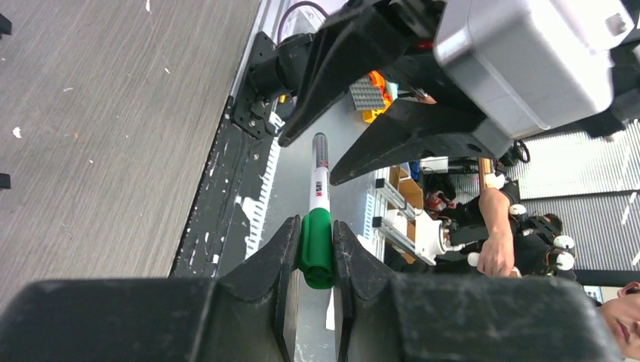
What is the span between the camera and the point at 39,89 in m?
0.315

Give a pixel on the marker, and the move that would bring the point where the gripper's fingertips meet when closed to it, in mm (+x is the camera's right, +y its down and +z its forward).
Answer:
(320, 181), offset (3, -19, 25)

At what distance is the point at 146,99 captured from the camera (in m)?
0.404

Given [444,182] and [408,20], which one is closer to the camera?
[408,20]

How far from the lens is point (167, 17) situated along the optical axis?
0.443m

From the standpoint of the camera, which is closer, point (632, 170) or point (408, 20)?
point (408, 20)

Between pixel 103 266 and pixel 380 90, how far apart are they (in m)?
0.760

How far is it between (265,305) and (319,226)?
89mm

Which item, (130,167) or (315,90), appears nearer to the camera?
(315,90)

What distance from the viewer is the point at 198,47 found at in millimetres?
480

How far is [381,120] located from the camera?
220 millimetres

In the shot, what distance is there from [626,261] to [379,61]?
4465 mm

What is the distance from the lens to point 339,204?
743mm

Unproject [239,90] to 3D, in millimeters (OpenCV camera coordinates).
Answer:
(-130, -151, 528)

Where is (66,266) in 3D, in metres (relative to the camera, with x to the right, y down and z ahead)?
(-0.247, 0.081, 0.314)

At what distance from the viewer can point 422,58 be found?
0.475ft

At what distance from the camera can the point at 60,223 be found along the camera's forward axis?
1.033ft

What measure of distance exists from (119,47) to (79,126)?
112mm
